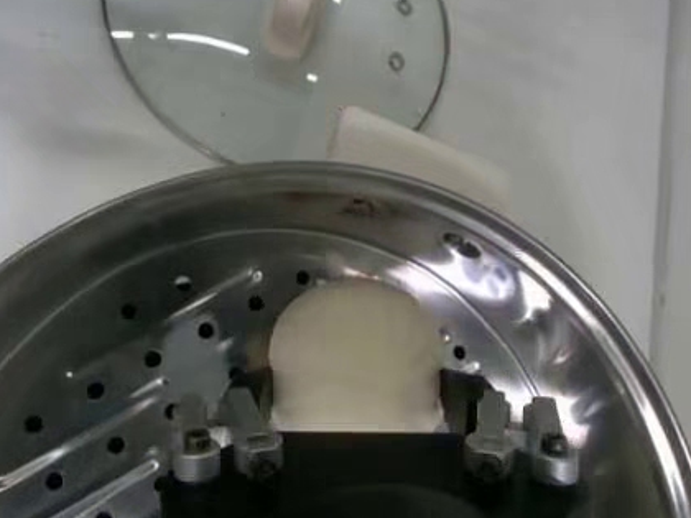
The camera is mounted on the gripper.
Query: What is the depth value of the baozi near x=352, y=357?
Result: 0.225 m
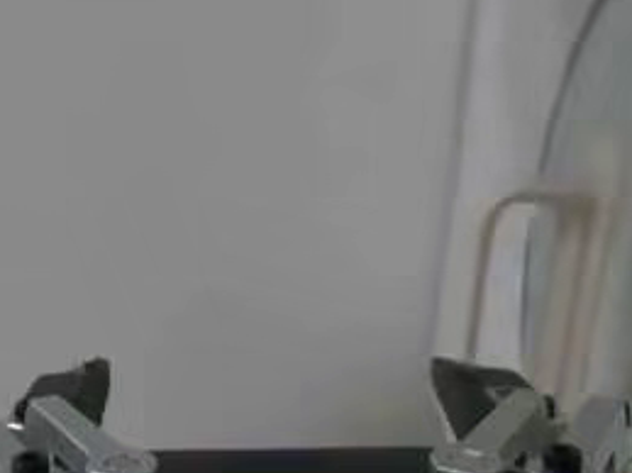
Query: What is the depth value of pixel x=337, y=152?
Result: 0.672 m
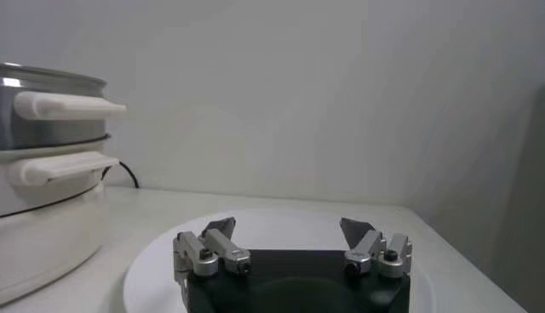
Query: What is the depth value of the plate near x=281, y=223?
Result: 0.440 m
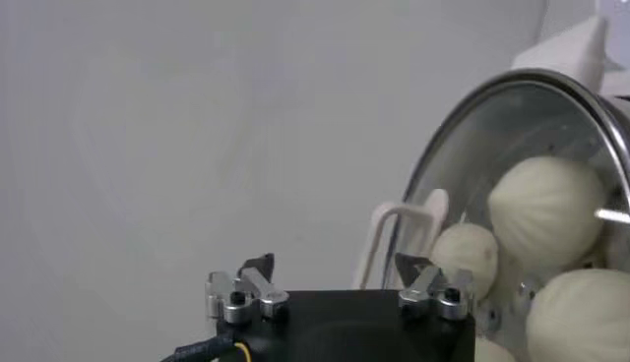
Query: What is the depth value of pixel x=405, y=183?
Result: 0.567 m
